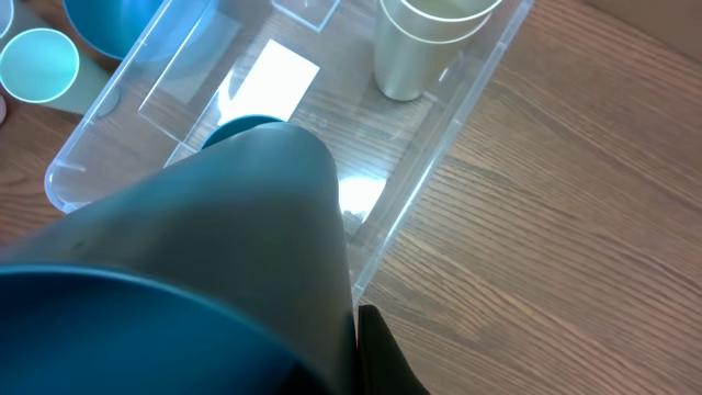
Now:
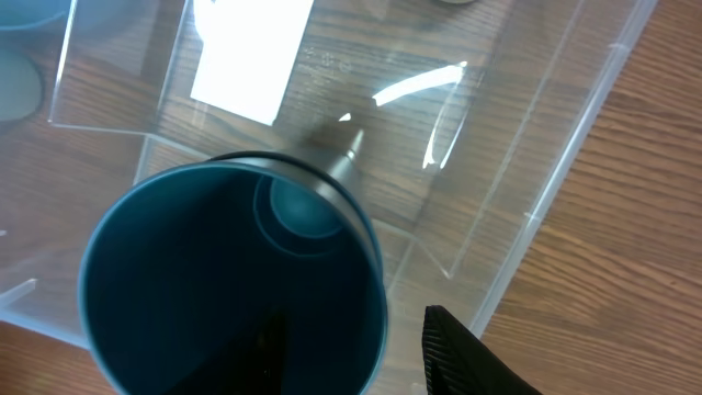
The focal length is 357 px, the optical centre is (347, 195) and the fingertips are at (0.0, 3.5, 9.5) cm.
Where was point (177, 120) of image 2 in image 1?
[202, 137]
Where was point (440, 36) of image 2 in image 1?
[386, 118]
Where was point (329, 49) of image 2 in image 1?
[315, 112]
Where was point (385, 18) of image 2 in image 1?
[356, 102]
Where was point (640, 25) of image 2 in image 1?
[468, 109]
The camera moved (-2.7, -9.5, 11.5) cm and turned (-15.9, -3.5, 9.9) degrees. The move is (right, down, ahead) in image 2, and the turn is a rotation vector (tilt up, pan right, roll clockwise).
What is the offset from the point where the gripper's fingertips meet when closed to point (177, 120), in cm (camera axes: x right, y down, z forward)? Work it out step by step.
Match in image 1: (202, 137)
Lens distortion: small
Without the rotation = (202, 137) rotated by (15.9, 3.5, -9.9) degrees = (200, 58)
Disparity in y = 58 - 120 = -62 px
Pixels from centre = 58 - 195 = -137 px
Depth = (focal length * move down - pixels from centre * move ahead) / disparity = (357 * (-9.5) - (-137) * 11.5) / (-62) = (-3391.5 - (-1575.5)) / (-62) = -1816 / (-62) = 29.3 cm
Right of the camera ~ -14.1 cm
Down from the camera ~ -6.2 cm
Offset = (right, down, depth) - fingertips = (-14.1, -6.2, 29.3) - (0.0, 3.5, 9.5) = (-14.1, -9.7, 19.8) cm
If I closed now, would that point be between the fingertips? no
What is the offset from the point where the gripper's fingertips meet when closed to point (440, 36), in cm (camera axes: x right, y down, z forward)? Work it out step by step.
Match in image 1: (386, 118)
Lens distortion: small
Without the rotation = (386, 118) rotated by (15.9, 3.5, -9.9) degrees = (389, -5)
Disparity in x = 389 - 440 = -51 px
Pixels from centre = 389 - 347 = 42 px
Depth = (focal length * move right - pixels from centre * move ahead) / disparity = (357 * (-2.7) - 42 * 11.5) / (-51) = (-963.9 - 483) / (-51) = -1446.9 / (-51) = 28.4 cm
Right of the camera ~ 7.4 cm
Down from the camera ~ -12.8 cm
Offset = (right, down, depth) - fingertips = (7.4, -12.8, 28.4) - (0.0, 3.5, 9.5) = (7.4, -16.3, 18.9) cm
If I closed now, would that point be between the fingertips? no
